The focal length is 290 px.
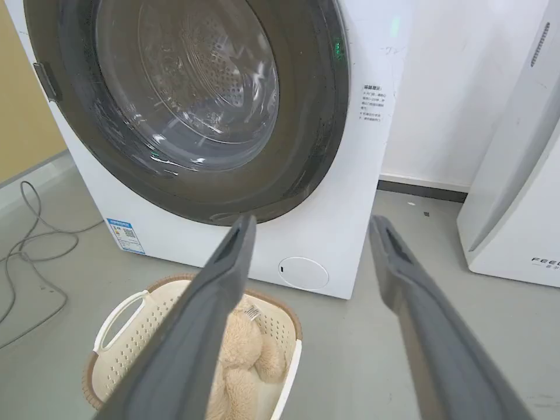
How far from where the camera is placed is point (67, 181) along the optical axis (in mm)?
1144

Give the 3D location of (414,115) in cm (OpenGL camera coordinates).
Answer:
(40.2, 28.5, -82.0)

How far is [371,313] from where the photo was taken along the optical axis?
64.6 centimetres

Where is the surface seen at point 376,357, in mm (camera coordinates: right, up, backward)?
(197, -302, -569)

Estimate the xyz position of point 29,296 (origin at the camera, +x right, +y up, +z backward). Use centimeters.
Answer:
(-60.4, -21.0, -72.8)

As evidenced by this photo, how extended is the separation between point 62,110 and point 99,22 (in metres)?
0.16

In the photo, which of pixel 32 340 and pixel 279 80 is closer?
pixel 279 80

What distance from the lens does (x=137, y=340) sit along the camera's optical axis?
1.695ft

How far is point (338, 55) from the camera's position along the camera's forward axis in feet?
0.99

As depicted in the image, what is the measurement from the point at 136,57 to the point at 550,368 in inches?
37.77

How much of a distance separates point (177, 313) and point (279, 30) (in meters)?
0.34

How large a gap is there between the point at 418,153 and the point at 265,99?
633 mm

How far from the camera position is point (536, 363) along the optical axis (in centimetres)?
52.6

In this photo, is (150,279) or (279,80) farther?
(150,279)

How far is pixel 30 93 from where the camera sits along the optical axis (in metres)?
0.99

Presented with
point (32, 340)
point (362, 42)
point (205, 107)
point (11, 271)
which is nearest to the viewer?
point (362, 42)

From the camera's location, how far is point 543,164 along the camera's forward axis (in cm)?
47.5

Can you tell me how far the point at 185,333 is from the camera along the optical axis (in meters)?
0.07

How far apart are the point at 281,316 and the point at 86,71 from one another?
50.9cm

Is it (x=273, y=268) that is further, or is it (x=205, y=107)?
(x=273, y=268)

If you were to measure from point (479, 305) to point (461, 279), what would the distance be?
76 mm

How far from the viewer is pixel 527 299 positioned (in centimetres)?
63.9

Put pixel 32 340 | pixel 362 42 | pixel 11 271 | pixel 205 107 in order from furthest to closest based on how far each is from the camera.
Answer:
pixel 11 271 > pixel 32 340 > pixel 205 107 > pixel 362 42
